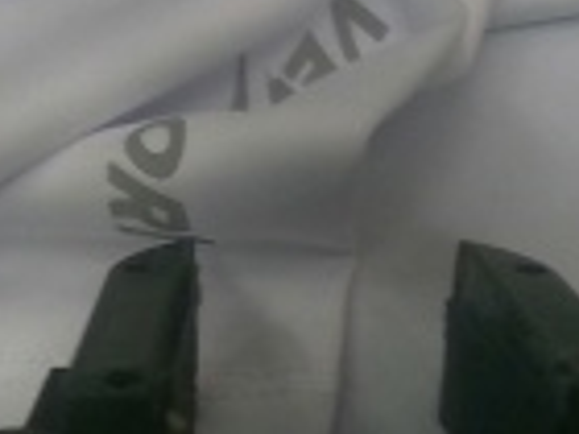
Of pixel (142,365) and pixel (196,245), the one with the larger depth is pixel (196,245).
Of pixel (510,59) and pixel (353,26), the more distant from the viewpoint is pixel (510,59).
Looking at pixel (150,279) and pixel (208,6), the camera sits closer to pixel (150,279).
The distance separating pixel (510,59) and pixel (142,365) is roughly 9 cm.
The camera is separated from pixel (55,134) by 10 cm.
